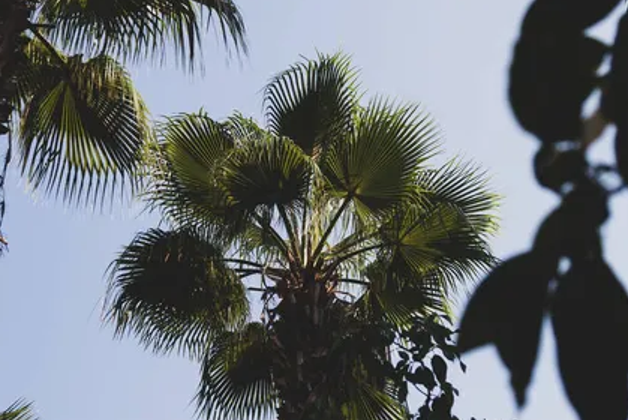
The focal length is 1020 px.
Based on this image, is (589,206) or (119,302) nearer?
(589,206)

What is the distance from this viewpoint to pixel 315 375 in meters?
6.13

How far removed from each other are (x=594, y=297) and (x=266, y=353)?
6.97m

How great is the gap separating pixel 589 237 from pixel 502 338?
0.27 ft

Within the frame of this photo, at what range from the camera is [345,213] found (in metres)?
7.15

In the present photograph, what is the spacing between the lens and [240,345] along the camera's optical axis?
748 cm

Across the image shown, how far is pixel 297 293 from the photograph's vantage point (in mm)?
6709

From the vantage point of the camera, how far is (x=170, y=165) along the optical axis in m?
7.22

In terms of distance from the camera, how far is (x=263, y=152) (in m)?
6.58

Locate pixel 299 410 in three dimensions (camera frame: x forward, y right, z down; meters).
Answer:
(6.04, -0.09, 1.18)

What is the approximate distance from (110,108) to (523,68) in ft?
19.8

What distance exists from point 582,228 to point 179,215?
263 inches

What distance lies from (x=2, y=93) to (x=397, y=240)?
2.95m

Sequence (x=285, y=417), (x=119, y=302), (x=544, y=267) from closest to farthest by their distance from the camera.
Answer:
1. (x=544, y=267)
2. (x=285, y=417)
3. (x=119, y=302)

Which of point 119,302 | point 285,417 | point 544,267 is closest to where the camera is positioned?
point 544,267

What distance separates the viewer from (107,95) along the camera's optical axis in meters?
6.40

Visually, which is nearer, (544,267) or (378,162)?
(544,267)

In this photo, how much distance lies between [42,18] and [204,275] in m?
2.10

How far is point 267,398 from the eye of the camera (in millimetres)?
7790

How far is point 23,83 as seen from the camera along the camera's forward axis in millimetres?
6302

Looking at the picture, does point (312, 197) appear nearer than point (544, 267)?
No

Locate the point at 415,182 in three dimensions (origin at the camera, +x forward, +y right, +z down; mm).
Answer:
(7228, 721, -196)

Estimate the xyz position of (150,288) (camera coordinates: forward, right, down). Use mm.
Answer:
(7231, -1149, 554)
